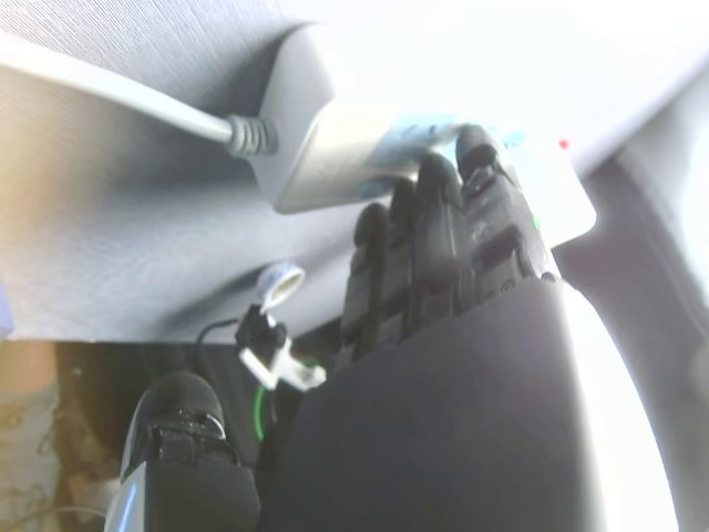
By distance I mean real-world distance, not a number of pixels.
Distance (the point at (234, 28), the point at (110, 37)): 3.3 cm
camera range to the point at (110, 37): 9.3 cm
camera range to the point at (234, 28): 10.7 cm
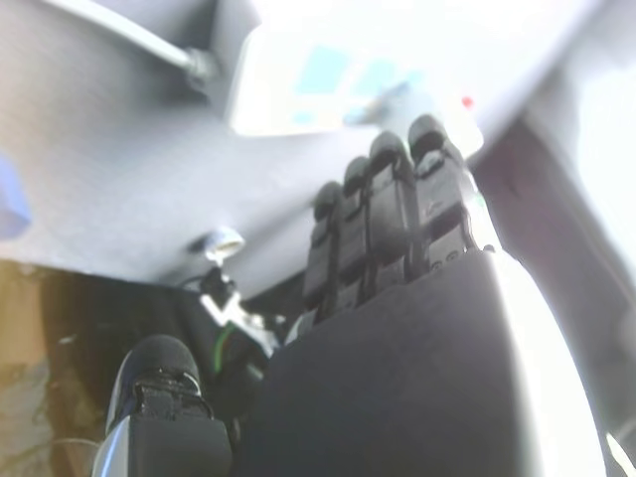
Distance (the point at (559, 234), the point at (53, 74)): 73.6 cm
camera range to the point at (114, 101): 16.8 cm
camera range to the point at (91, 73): 14.9 cm
